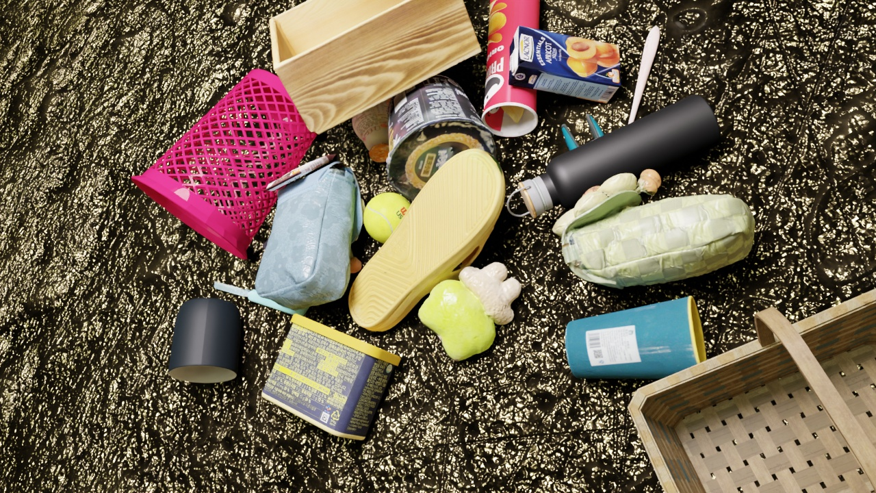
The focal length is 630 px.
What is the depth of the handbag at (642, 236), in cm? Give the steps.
Edges: (561, 243), (753, 215)
True size across the view ≈ 19.4 cm
Apparent size = sqrt((753 - 561)^2 + (243 - 215)^2) = 194 px
Distance = focal length * true size / apparent size = 630 * 19.4 / 194 = 63.0 cm
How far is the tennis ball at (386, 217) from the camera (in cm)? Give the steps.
Edges: (400, 194), (370, 235)
True size across the view ≈ 6.5 cm
Apparent size = sqrt((400 - 370)^2 + (235 - 194)^2) = 51 px
Distance = focal length * true size / apparent size = 630 * 6.5 / 51 = 80.3 cm
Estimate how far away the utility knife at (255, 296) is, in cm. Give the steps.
Edges: (215, 282), (304, 313)
True size across the view ≈ 13.3 cm
Apparent size = sqrt((304 - 215)^2 + (313 - 282)^2) = 94 px
Distance = focal length * true size / apparent size = 630 * 13.3 / 94 = 89.1 cm
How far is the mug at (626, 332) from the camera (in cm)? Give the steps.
Edges: (567, 359), (702, 330)
True size across the view ≈ 13.5 cm
Apparent size = sqrt((702 - 567)^2 + (359 - 330)^2) = 138 px
Distance = focal length * true size / apparent size = 630 * 13.5 / 138 = 61.6 cm
